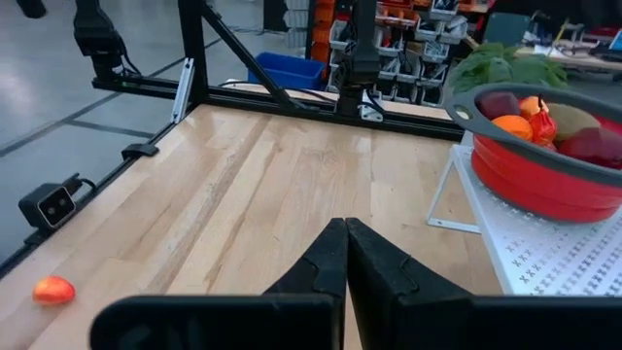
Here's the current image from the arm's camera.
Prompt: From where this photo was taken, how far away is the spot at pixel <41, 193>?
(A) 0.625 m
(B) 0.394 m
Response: B

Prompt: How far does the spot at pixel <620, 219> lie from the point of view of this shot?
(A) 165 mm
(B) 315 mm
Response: B

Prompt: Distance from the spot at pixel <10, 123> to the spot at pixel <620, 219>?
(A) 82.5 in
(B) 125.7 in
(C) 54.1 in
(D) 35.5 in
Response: B

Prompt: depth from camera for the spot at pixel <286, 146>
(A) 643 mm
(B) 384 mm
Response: A

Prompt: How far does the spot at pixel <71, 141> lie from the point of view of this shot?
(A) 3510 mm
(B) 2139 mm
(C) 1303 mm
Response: B

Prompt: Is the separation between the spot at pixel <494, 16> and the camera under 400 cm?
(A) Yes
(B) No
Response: A

